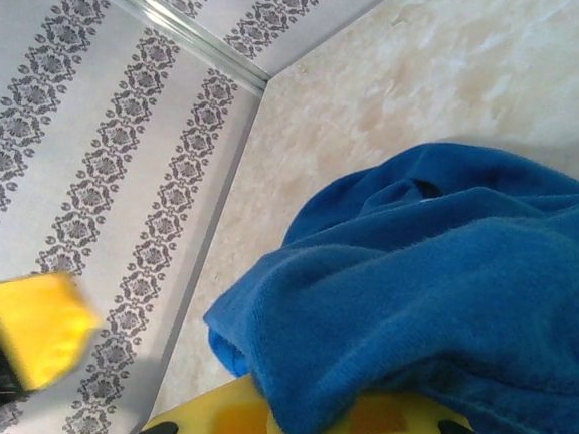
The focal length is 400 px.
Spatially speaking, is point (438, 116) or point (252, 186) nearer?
point (438, 116)

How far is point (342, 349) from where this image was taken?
0.074 m

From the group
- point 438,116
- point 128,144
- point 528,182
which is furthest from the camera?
point 128,144

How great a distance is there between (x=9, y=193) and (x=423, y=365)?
2.349ft

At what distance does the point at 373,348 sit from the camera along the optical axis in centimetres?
6.9

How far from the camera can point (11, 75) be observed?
2.071ft

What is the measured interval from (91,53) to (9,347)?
0.644 meters

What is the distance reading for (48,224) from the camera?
2.114 feet

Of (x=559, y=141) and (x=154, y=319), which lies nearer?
(x=559, y=141)

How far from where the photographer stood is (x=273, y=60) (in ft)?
2.641

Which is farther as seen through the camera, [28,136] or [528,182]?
[28,136]

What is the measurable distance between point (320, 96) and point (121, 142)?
14.64 inches

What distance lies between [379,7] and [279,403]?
1.922 feet

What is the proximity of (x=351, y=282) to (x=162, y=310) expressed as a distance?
71.0cm

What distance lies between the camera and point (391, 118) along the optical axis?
16.63 inches

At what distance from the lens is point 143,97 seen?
742 millimetres

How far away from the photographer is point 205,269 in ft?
2.253

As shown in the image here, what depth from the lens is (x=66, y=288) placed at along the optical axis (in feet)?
0.606

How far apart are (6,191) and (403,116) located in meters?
0.596

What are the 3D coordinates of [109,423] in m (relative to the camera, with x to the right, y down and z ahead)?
(-0.308, 0.353, 0.665)

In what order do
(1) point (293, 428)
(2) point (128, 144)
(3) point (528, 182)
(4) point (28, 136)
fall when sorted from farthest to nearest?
(2) point (128, 144) > (4) point (28, 136) > (3) point (528, 182) > (1) point (293, 428)

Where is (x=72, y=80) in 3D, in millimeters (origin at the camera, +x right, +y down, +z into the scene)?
(-365, -229, 679)

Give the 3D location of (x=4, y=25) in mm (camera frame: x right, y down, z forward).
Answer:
(-443, -297, 632)
